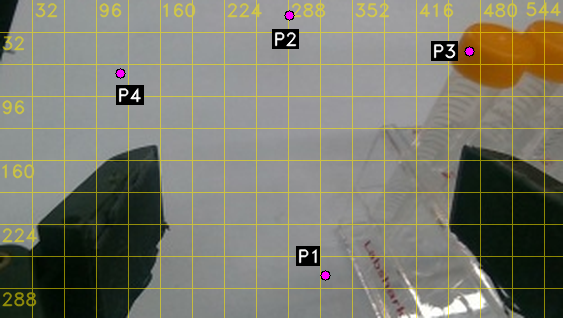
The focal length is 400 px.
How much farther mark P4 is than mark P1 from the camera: 8.4 centimetres.
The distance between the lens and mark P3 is 12.1 centimetres.
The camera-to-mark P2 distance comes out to 37.3 centimetres.
